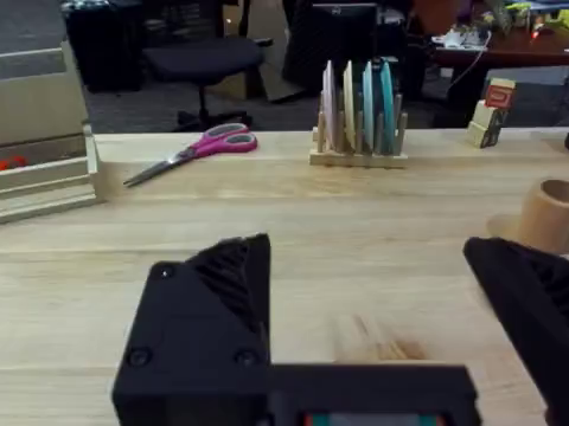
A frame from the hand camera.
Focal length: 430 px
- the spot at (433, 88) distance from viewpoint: 3.123 m
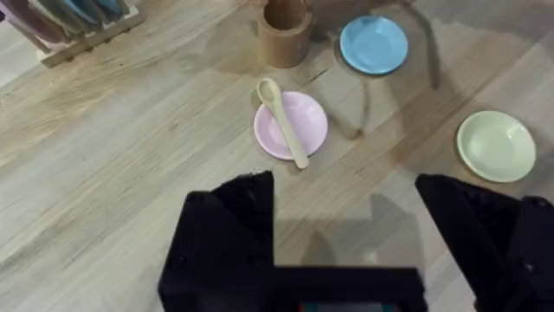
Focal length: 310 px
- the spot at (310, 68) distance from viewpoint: 0.373 m
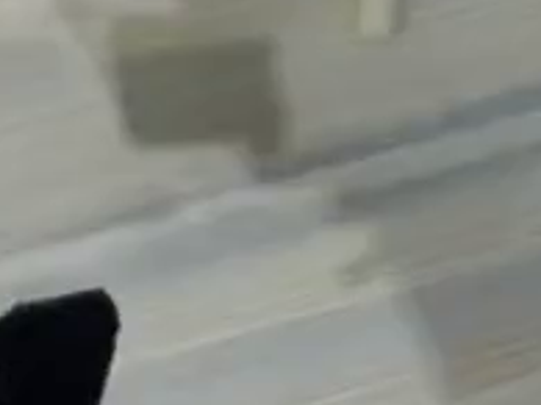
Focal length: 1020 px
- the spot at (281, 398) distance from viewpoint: 0.402 m
